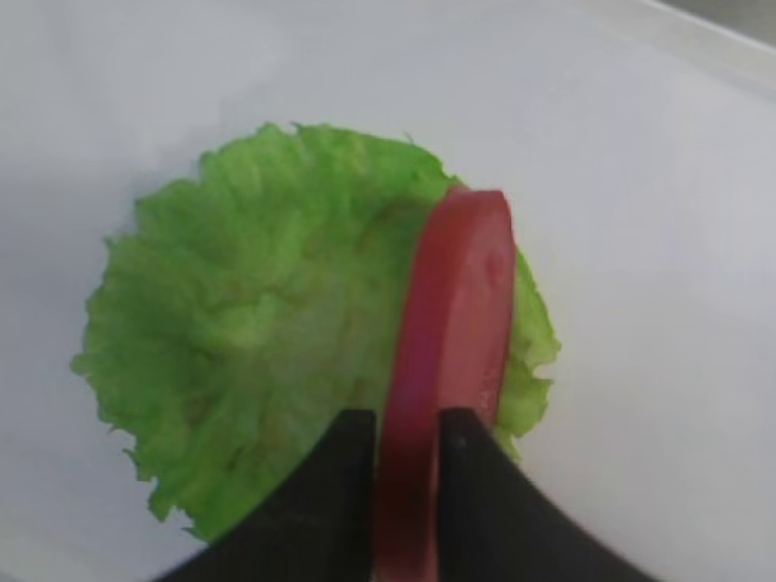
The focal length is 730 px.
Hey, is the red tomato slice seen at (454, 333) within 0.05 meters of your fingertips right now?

yes

